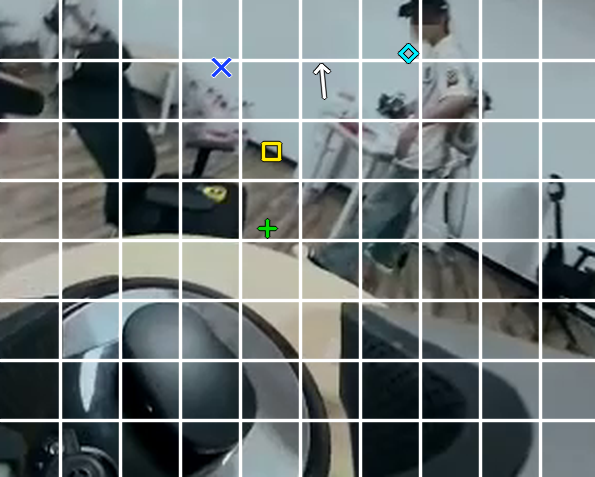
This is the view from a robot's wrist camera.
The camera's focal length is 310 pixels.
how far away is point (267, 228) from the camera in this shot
2.21 m.

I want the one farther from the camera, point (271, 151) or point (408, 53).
Point (271, 151).

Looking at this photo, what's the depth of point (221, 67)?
2.95 m.

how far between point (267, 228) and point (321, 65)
1.64 m.

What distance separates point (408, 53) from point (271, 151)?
1.61 m.

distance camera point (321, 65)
2.67 m.

